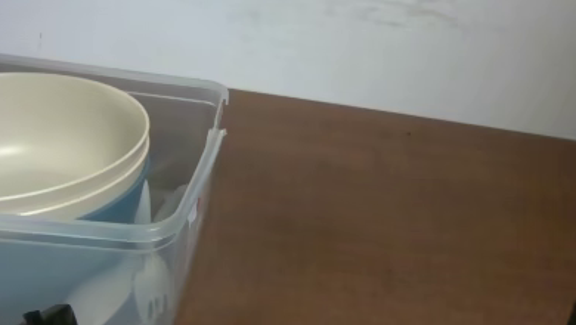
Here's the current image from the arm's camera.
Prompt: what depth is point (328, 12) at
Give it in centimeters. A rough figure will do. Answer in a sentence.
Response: Relative to the camera, point (328, 12) sits at a depth of 57 cm.

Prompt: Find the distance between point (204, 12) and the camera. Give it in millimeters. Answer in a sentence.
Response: The distance between the lens and point (204, 12) is 581 mm.

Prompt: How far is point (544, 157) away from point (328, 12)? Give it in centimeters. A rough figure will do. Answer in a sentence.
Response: The distance separating point (544, 157) and point (328, 12) is roughly 31 cm.

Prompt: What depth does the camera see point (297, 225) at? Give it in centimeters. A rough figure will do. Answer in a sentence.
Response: From the lens, point (297, 225) is about 40 cm away.

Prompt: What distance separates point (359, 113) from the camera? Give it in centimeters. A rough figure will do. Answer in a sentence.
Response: Point (359, 113) is at a depth of 61 cm.

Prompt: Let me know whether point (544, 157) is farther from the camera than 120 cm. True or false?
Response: False.

